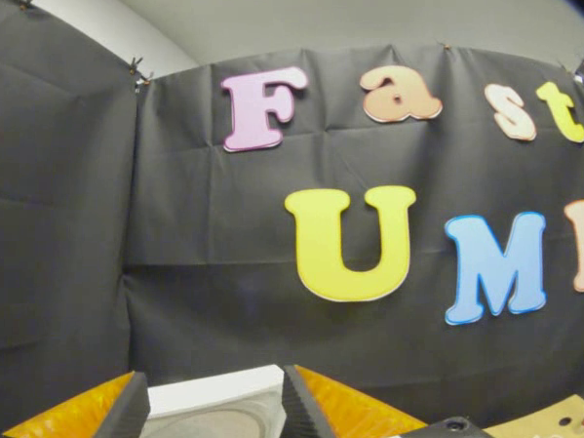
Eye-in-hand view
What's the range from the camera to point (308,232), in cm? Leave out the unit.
81.1

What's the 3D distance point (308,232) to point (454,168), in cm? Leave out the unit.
47.4

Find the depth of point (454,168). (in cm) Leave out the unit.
78.9

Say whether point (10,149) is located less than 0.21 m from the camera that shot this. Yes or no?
No

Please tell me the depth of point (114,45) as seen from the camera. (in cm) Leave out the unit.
161.0

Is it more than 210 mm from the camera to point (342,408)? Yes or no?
No

